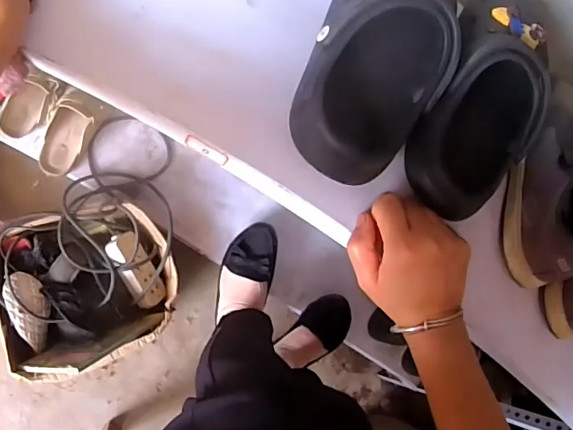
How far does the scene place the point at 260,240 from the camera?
33.43 inches

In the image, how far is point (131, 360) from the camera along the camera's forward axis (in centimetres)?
96.9

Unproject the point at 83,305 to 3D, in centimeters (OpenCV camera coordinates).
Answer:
(-32.5, 14.4, 73.4)

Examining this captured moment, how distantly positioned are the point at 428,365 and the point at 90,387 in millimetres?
799

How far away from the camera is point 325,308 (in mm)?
878

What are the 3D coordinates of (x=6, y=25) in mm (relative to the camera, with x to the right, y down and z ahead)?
(-193, -151, 305)

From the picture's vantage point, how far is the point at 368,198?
401 millimetres

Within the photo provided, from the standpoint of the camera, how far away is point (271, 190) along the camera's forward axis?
0.39 meters

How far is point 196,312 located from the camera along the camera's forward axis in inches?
41.12

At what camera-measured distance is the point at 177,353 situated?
0.99 meters

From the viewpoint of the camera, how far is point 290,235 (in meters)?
0.89

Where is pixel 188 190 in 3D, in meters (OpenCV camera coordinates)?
(-0.176, -0.045, 0.882)

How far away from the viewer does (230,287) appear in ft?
2.75
